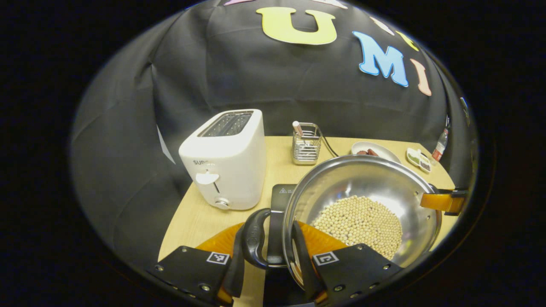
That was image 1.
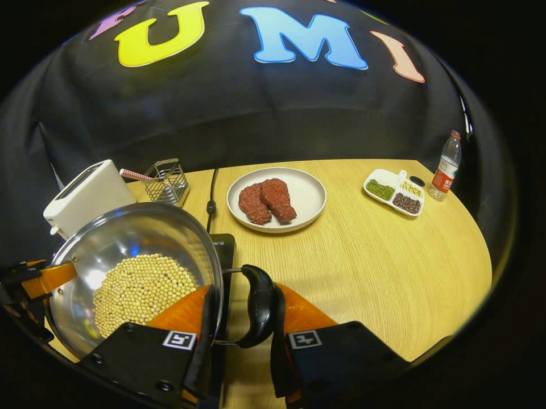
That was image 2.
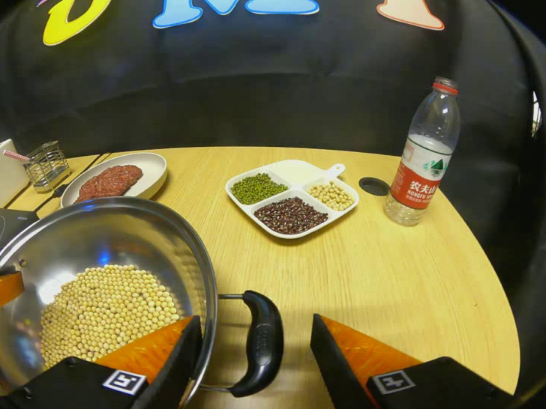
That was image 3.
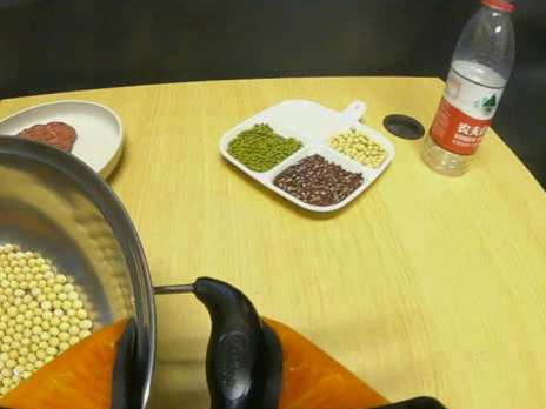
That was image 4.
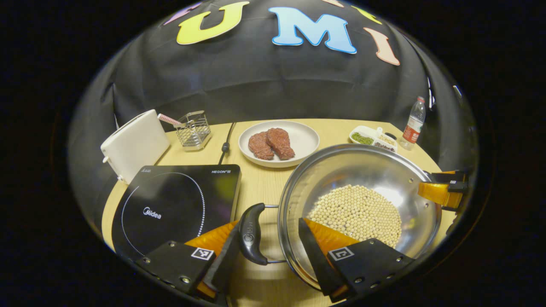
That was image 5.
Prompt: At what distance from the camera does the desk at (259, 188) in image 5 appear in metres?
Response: 0.265 metres

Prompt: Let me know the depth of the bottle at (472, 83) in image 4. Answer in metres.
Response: 0.312 metres

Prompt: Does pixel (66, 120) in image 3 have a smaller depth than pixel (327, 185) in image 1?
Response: no

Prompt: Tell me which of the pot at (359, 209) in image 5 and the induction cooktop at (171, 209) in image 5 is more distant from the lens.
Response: the pot

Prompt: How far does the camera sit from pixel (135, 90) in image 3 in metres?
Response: 0.447 metres

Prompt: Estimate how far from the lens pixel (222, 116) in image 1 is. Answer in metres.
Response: 0.307 metres

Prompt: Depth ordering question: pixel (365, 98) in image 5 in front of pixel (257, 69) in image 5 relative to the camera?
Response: no

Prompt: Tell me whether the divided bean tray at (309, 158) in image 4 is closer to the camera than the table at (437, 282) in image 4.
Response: no

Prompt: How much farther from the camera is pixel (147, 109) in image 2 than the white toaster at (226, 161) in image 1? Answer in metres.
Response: 0.194 metres

